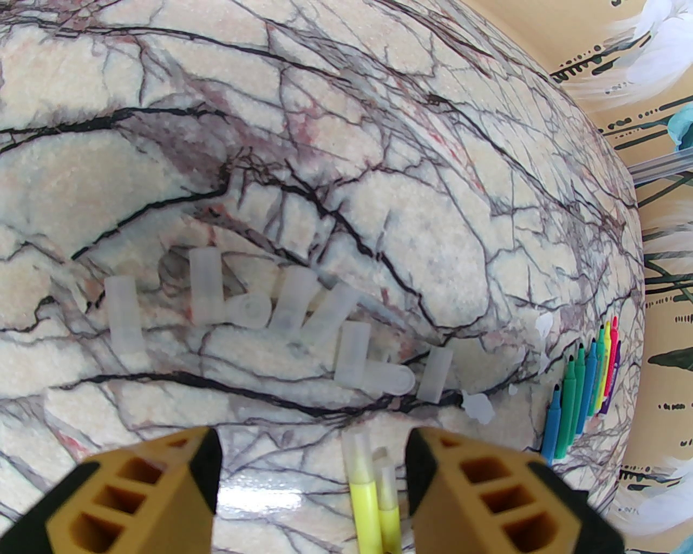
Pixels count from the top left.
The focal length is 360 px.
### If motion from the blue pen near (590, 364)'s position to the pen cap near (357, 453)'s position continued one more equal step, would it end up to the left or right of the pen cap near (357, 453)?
Left

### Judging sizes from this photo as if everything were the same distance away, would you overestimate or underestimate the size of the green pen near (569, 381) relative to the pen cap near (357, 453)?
Underestimate

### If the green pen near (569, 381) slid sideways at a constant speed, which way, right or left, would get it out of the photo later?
Left

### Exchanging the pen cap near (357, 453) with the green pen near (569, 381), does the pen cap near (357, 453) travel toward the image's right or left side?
Right

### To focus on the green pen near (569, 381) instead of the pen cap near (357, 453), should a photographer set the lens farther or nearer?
Farther

